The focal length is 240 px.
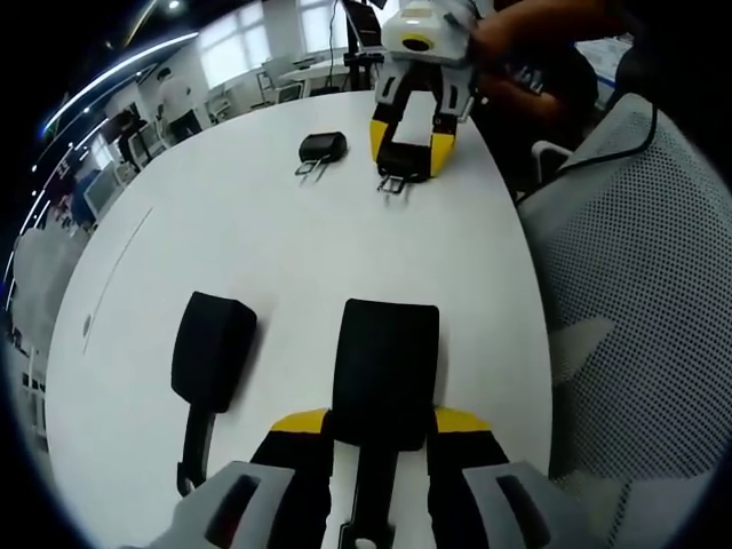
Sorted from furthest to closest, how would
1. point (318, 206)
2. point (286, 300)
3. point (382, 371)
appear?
point (318, 206), point (286, 300), point (382, 371)

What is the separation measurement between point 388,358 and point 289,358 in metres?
0.066

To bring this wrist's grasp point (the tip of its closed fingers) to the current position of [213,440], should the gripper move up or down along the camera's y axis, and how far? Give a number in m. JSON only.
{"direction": "down", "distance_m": 0.038}

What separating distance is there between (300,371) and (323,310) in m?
0.040

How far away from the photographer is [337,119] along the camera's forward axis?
0.318 m

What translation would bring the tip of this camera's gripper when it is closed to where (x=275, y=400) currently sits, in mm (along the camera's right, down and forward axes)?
(-62, 6, 6)

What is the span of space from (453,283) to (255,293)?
0.449 feet

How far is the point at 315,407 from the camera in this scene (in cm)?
12.0

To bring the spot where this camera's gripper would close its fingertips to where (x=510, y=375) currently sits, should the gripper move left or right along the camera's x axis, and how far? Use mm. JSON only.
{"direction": "right", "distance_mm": 76}

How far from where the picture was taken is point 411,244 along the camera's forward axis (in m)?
0.171

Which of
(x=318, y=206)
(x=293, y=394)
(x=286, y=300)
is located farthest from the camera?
(x=318, y=206)

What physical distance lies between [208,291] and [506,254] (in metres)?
0.234

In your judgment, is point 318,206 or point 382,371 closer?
point 382,371

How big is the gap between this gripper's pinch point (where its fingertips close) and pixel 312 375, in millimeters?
43

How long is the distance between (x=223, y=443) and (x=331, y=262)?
0.144 m

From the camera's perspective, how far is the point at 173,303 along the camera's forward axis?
0.157m

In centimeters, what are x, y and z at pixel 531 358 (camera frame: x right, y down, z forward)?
(9.6, 4.3, 12.5)

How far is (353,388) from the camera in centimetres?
9.9

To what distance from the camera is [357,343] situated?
4.18 inches

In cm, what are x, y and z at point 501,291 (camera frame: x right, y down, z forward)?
(8.5, 0.1, 14.9)

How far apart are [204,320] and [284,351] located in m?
0.056

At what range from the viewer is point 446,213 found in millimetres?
186

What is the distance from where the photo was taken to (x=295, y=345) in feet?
0.453

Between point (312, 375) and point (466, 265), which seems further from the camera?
point (466, 265)

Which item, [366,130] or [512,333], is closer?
[512,333]

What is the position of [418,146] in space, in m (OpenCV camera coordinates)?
(0.043, -0.150, 0.220)

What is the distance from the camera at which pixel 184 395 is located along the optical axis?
0.349 feet
